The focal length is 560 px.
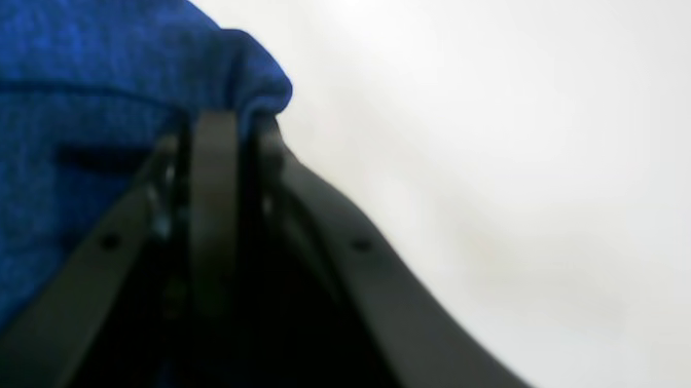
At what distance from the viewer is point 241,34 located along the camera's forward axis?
0.112 m

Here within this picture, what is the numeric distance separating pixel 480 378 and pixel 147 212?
0.053 meters

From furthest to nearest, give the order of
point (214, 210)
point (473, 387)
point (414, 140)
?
point (414, 140), point (214, 210), point (473, 387)

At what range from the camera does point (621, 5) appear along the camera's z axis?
0.458 ft

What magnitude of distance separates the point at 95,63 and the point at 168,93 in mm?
15

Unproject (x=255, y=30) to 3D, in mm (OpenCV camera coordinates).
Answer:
(-19, -34, 115)

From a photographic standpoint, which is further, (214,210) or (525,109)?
(525,109)

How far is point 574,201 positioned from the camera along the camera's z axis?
143 millimetres

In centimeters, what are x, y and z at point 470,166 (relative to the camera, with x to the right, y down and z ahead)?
(2.7, -0.6, 13.4)

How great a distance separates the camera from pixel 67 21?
97 millimetres

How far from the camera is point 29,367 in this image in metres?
0.055

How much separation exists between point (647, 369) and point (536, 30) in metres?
0.088

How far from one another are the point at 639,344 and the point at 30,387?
0.472 feet

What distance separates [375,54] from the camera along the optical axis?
0.124 metres

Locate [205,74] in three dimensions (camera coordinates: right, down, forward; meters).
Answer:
(-0.028, -0.023, 0.107)

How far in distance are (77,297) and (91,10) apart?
0.059 metres

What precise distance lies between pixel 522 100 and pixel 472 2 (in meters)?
0.024

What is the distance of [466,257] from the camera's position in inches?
5.38

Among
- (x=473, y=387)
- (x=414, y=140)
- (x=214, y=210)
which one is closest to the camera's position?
(x=473, y=387)

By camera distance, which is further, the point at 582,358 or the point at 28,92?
the point at 582,358

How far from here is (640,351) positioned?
153mm

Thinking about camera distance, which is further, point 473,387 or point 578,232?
point 578,232

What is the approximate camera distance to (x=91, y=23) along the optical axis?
0.325 feet
